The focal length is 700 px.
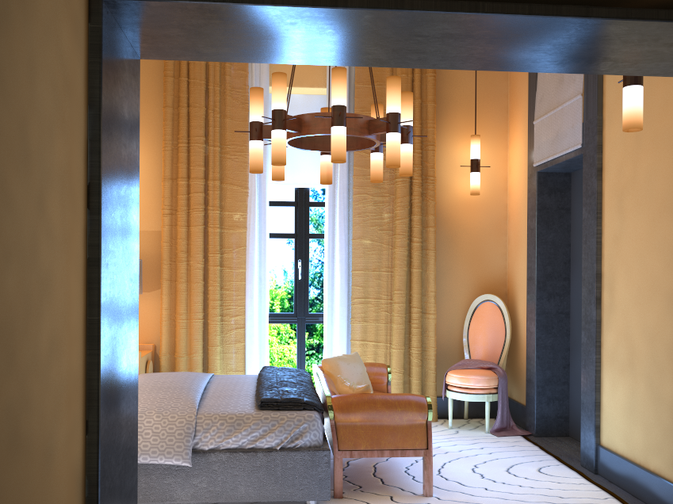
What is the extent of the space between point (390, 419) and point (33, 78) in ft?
9.72

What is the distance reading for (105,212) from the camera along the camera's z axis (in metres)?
2.11

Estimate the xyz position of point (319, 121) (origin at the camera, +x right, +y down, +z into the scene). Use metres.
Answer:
(-0.10, -0.77, 4.21)

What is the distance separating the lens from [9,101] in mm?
1458

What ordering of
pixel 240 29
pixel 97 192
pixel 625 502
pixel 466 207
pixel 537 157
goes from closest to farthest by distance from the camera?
1. pixel 97 192
2. pixel 240 29
3. pixel 625 502
4. pixel 537 157
5. pixel 466 207

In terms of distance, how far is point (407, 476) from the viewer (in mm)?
4483

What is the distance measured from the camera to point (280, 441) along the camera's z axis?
3.86 meters

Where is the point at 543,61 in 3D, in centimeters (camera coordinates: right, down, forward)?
(77, -71, 265)

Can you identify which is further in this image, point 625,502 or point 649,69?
point 625,502

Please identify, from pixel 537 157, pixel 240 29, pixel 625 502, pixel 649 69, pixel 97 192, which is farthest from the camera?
pixel 537 157

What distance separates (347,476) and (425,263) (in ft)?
7.81

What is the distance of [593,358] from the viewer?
15.3ft

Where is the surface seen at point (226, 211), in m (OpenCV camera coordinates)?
(-0.96, -0.35, 6.15)

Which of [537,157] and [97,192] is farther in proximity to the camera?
[537,157]

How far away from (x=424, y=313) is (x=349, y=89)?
6.98 ft

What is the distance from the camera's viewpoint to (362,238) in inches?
246

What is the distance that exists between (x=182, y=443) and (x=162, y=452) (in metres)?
0.11

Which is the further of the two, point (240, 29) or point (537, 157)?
point (537, 157)

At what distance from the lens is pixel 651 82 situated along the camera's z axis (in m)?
4.09

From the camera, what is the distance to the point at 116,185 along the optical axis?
2.25m

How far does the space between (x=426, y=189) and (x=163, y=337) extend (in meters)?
2.65

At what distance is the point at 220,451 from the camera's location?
12.5 ft

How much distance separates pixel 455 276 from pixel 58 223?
198 inches
